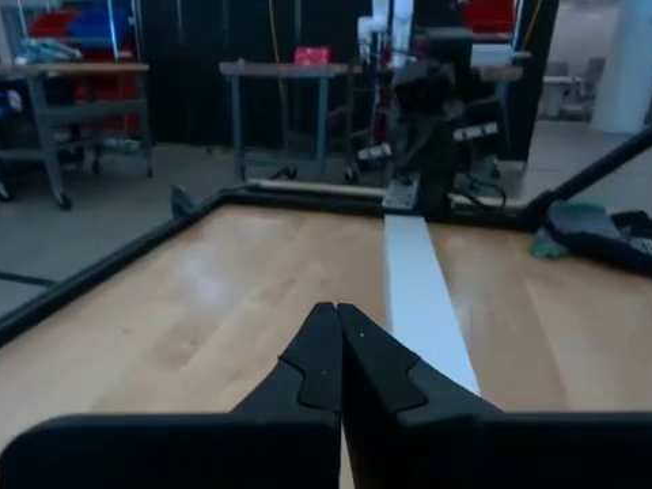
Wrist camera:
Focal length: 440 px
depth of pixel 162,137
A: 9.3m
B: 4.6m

B

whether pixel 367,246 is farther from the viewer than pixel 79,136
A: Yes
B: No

B

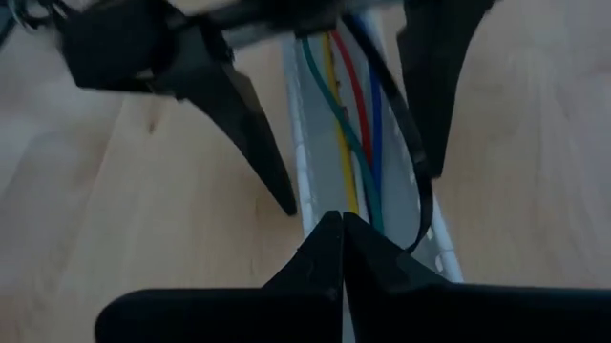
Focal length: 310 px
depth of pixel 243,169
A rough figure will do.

0.2m

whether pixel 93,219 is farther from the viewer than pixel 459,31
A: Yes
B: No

A

